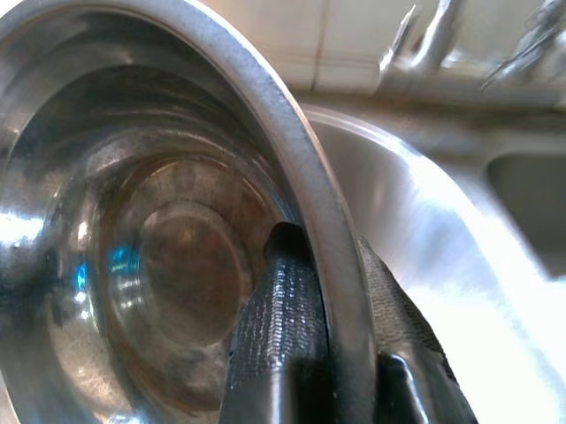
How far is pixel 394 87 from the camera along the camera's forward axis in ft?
0.987

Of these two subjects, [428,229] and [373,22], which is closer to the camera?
[428,229]

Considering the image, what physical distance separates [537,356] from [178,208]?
207mm

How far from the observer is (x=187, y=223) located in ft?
0.447

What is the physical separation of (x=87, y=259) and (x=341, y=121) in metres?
0.287

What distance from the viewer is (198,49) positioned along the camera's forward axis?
0.062m

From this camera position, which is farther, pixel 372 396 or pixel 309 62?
pixel 309 62

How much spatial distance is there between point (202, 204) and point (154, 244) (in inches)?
1.13

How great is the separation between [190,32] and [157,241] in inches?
3.80

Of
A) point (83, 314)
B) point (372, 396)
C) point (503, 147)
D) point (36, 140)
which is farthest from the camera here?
point (503, 147)

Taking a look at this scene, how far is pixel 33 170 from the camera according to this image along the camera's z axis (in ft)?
0.414

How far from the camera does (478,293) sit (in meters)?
0.244

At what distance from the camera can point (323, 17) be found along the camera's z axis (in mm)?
365

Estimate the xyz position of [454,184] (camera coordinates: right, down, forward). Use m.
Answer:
(0.146, -0.020, 0.307)

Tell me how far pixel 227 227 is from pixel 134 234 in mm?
43

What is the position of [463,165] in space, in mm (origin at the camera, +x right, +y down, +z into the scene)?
(167, -39, 332)

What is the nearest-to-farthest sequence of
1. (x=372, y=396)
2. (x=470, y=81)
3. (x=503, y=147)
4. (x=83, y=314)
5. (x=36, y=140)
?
(x=372, y=396)
(x=36, y=140)
(x=83, y=314)
(x=470, y=81)
(x=503, y=147)

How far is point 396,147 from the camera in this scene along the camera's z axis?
0.342 metres

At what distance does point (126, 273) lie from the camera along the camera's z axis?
0.147 metres

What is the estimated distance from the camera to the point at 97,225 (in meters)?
0.143

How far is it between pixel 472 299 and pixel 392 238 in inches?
4.12

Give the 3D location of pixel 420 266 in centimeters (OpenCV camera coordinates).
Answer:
(11.8, 5.1, 30.9)

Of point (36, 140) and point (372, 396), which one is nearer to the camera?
point (372, 396)
